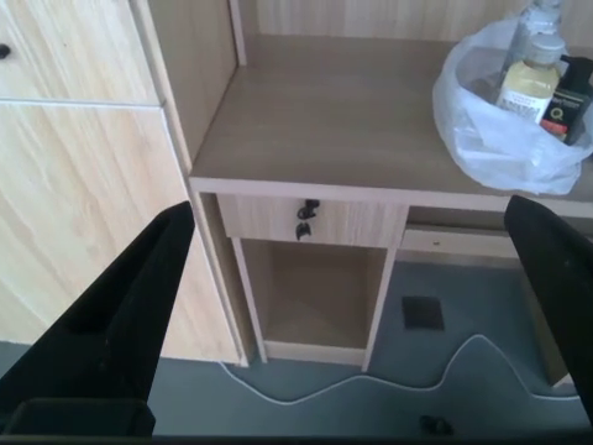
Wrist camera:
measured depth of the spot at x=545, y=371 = 0.880 m
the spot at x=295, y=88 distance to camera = 0.609 m
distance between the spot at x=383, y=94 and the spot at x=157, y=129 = 0.328 m
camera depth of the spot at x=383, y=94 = 0.598 m
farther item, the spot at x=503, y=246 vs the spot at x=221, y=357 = the spot at x=221, y=357
